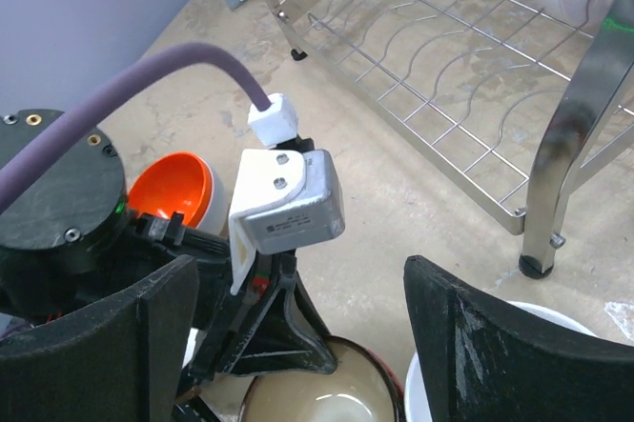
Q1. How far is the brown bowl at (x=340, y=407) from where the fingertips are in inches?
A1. 7.8 in

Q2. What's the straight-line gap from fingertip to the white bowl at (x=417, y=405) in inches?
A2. 5.6 in

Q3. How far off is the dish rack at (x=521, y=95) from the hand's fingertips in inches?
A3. 13.0 in

